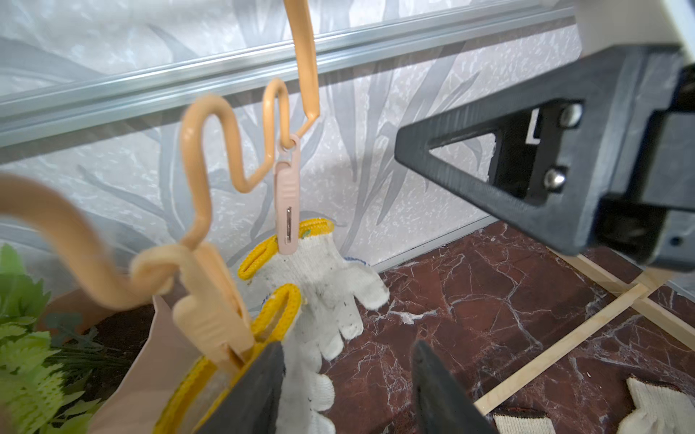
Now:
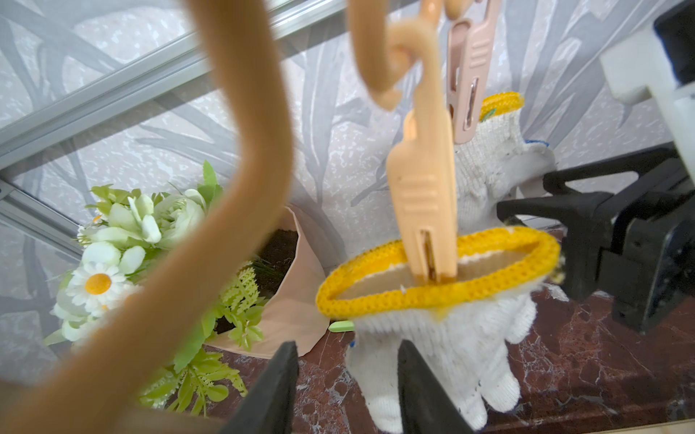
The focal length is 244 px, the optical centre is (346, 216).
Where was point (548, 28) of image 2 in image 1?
[366, 128]
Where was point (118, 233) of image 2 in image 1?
out of view
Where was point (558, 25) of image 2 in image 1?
[372, 127]
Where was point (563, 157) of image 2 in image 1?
[398, 211]
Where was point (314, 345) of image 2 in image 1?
out of view
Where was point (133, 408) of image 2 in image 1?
moved
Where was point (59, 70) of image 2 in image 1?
out of view
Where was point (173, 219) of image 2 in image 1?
out of view
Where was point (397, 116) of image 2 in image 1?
[263, 184]
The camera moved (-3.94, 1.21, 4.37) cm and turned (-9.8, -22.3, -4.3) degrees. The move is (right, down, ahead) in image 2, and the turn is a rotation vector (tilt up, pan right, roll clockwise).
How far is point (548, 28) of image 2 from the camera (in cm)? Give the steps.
In image 1: (366, 128)
Lens distortion: small, but non-square pixels can throw off triangulation
Estimated depth ≈ 25.5 cm
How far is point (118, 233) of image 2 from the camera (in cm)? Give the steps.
In image 1: out of view, so can't triangulate
Estimated depth ≈ 17.8 cm
